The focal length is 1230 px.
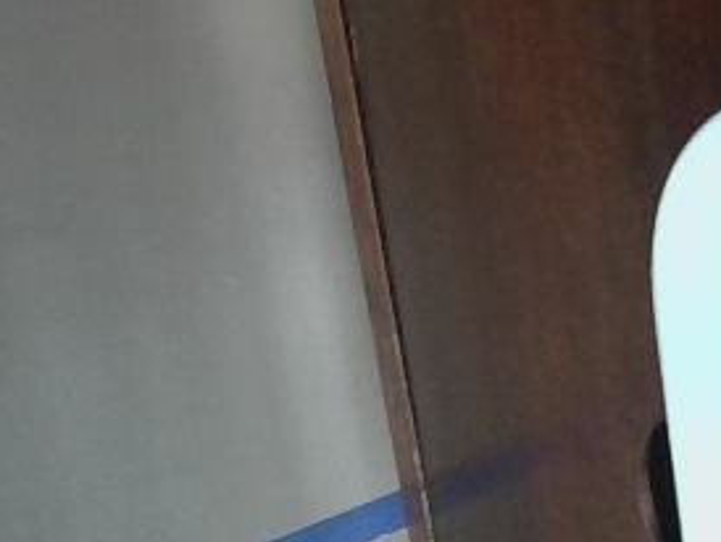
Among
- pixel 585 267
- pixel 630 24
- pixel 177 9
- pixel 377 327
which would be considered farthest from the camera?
pixel 377 327

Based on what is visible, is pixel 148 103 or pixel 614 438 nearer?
pixel 614 438

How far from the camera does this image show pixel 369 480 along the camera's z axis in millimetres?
316

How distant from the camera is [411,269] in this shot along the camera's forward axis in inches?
10.77

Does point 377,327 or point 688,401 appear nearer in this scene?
point 688,401

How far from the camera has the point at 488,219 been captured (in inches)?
9.43

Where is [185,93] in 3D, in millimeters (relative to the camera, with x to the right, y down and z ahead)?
(-39, -40, 272)

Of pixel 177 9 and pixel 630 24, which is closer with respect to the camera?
pixel 630 24

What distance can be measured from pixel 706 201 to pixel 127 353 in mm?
170

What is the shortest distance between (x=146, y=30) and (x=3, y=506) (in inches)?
4.28

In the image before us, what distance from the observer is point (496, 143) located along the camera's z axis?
23.0 centimetres

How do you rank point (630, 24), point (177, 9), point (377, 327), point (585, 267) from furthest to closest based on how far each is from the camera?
point (377, 327) → point (177, 9) → point (585, 267) → point (630, 24)

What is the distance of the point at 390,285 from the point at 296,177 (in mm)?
34

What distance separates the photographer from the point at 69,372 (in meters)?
0.275

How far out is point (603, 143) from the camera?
7.92 inches

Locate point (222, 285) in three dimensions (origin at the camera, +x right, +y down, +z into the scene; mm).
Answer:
(-32, 3, 286)

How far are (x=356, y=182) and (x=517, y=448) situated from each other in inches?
2.82

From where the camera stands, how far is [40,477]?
0.277 metres

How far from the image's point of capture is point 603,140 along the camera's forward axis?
20.1 cm

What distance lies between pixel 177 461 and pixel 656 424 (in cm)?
12.3

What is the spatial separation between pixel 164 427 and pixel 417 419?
0.192ft

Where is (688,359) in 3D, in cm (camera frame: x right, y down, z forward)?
(3.8, 1.0, 14.4)

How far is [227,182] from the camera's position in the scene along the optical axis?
28.2 cm
